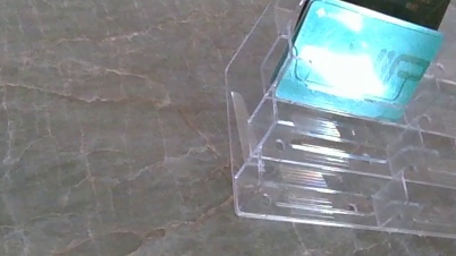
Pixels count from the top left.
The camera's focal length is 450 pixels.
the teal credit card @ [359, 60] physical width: 0.06 meters.
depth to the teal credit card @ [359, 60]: 0.24 meters.
